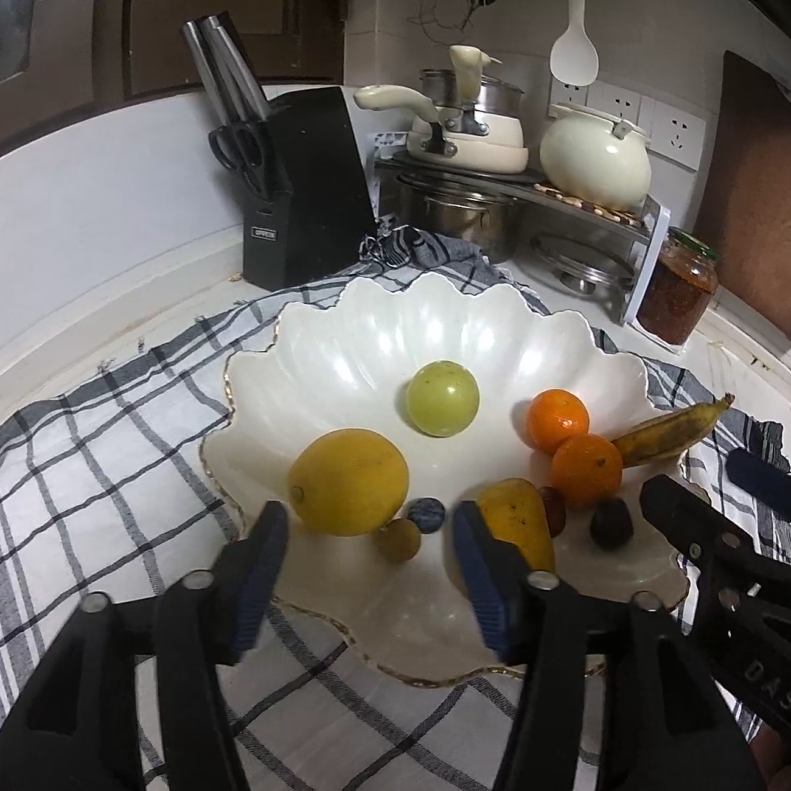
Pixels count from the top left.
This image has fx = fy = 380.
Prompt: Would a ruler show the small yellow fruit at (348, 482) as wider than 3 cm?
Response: Yes.

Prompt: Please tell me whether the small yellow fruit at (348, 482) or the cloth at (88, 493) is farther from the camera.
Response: cloth

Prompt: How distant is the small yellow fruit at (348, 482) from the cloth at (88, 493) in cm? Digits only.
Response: 20.2

